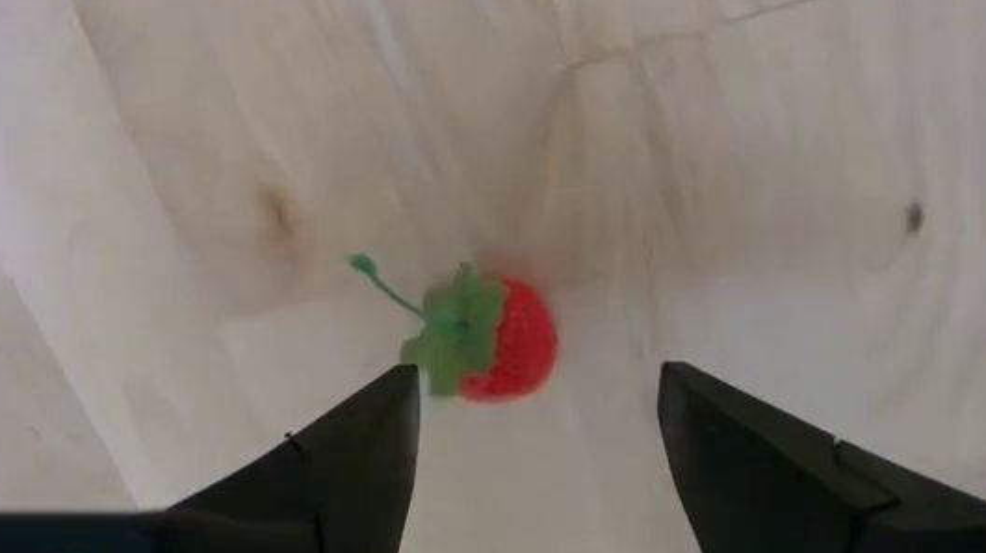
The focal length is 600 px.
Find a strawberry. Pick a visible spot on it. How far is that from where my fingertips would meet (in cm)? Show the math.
Where the fingertips would meet: pixel (537, 387), depth ≈ 10.9 cm
Strawberry: pixel (483, 346), depth ≈ 13.2 cm
Ahead = object depth − fingertip depth = 13.2 − 10.9 = 2.3 cm
Right of the fingertips ≈ -1.0 cm
Down from the fingertips ≈ -0.5 cm
Total distance = √(ahead² + right² + down²) = √(2.3² + (-1.0)² + (-0.5)²) = 2.6 cm
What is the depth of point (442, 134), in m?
0.123
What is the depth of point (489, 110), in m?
0.121
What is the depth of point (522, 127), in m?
0.121
